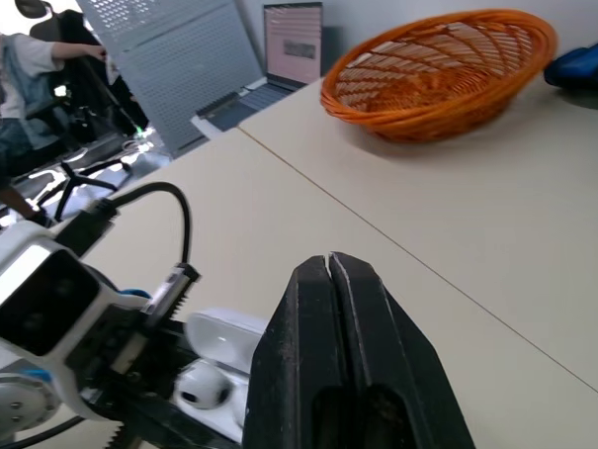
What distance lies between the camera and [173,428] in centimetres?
15.1

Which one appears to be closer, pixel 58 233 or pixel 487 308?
pixel 58 233

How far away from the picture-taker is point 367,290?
0.076m

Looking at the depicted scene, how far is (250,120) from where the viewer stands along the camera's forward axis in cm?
75.7

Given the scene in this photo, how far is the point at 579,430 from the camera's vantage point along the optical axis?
236mm

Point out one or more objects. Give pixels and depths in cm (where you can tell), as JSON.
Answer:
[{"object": "open case", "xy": [222, 337], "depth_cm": 14.7}, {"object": "person", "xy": [19, 80]}]

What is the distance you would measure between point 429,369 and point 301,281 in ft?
0.095

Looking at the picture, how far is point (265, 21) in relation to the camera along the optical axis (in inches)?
52.54

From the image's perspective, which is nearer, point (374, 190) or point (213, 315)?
point (213, 315)

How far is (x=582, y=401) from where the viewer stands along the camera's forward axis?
247mm

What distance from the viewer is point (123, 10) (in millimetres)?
1418

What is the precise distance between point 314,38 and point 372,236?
34.05 inches

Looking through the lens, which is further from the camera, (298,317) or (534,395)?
(534,395)

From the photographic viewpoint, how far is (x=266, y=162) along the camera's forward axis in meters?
0.610

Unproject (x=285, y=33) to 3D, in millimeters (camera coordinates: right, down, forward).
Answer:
(-45, -613, 1234)

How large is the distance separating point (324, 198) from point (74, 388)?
1.163 ft

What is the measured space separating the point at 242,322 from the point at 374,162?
0.412 meters

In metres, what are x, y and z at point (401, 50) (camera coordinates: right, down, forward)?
(0.177, -0.299, 0.663)
